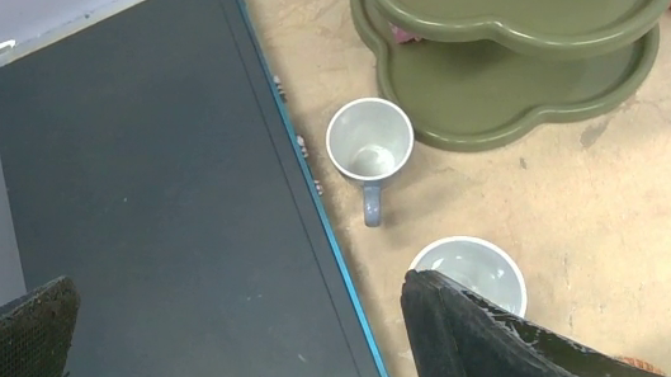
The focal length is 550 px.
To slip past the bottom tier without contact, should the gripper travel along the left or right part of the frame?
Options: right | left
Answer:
left
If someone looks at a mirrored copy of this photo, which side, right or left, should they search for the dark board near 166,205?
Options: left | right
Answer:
right
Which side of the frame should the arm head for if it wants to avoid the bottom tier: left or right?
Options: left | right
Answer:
left
